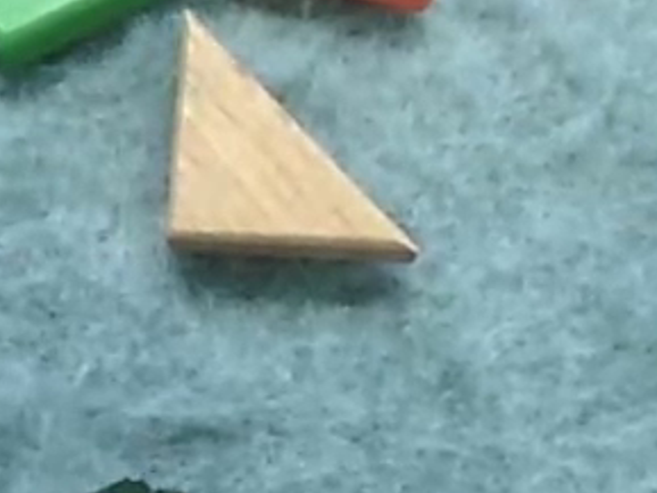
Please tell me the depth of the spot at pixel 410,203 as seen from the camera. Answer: roughly 15.6 centimeters
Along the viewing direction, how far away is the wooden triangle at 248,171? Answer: roughly 14.5 centimeters
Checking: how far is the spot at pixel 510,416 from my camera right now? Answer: roughly 14.9 centimeters
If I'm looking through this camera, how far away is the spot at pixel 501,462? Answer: roughly 14.7 centimeters
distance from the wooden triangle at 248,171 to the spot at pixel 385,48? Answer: roughly 3.3 centimeters
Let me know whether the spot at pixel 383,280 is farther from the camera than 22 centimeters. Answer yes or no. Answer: no
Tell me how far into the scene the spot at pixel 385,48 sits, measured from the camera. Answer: roughly 16.3 centimeters
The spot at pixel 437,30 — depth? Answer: roughly 16.4 centimeters
